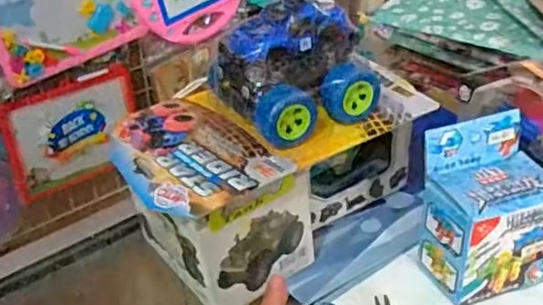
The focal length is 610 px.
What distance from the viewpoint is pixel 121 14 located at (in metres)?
1.260

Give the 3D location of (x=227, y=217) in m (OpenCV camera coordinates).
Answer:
(-0.027, 0.040, 0.374)

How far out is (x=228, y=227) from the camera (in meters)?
0.379

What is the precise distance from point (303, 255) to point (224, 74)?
0.139 meters

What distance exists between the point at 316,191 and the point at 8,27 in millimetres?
889

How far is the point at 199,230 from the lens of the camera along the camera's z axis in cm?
36.5

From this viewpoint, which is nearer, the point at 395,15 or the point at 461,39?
the point at 461,39

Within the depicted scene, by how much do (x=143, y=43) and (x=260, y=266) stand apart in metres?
0.996

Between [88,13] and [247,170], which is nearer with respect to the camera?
[247,170]

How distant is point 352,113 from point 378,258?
11.1cm

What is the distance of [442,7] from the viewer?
2.026ft

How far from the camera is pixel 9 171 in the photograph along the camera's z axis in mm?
1261

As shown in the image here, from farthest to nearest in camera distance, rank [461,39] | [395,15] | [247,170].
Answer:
[395,15] > [461,39] > [247,170]

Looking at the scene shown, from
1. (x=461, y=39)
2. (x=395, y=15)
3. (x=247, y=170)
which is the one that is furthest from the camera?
(x=395, y=15)

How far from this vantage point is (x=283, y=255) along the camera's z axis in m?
0.422

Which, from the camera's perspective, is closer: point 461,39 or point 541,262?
point 541,262

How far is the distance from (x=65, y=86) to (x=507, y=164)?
1042 millimetres

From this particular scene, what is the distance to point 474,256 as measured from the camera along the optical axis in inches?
14.85

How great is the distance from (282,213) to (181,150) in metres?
0.079

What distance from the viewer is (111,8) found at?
124.4 cm

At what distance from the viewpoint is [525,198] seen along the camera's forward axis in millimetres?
374

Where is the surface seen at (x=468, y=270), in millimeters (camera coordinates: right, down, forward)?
(122, 74, 382)

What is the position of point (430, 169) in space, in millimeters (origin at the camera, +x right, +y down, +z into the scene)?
(103, 11, 398)
